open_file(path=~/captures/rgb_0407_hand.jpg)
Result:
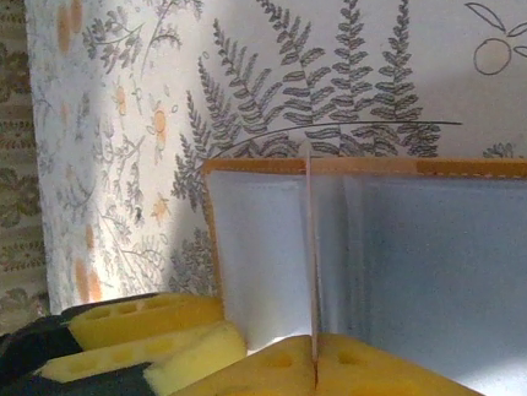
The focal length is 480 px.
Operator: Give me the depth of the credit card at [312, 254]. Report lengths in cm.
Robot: 14
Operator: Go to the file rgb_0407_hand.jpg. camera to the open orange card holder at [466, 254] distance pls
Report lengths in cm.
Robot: 10
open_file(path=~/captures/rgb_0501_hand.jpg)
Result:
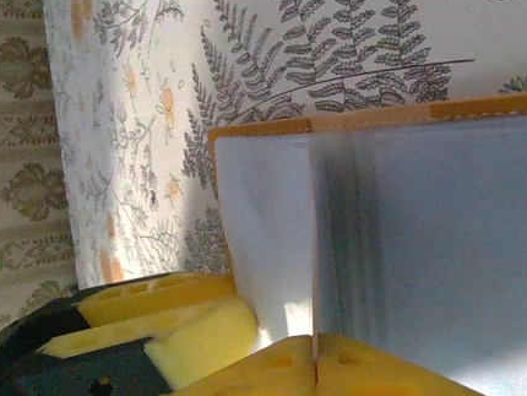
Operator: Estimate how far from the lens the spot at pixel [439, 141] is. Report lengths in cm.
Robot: 9
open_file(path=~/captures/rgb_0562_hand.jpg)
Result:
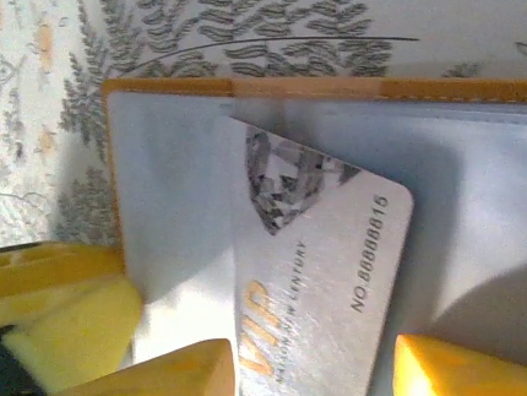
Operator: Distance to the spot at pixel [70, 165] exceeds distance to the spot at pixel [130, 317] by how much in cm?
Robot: 5
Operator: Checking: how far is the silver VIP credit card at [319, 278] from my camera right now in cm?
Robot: 10
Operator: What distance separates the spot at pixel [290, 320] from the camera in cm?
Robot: 11
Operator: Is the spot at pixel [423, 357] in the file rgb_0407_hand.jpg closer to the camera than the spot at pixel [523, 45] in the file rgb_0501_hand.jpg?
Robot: no
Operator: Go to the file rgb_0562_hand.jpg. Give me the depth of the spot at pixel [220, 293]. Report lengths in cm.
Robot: 13
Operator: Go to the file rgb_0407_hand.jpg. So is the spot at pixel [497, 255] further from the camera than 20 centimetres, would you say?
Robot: no
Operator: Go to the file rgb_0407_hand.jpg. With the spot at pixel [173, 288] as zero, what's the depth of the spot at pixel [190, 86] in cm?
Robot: -4
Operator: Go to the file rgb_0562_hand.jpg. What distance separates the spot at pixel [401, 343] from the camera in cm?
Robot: 9
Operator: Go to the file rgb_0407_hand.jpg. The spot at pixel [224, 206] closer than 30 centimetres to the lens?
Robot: yes
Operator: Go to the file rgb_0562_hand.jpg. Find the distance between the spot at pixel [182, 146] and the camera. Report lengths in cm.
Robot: 13
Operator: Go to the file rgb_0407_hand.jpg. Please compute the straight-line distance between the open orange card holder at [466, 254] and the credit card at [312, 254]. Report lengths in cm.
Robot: 5
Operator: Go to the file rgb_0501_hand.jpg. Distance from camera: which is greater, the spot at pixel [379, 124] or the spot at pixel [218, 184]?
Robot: spot at pixel [218, 184]
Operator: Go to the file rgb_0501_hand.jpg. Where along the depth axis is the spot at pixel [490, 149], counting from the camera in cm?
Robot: 8
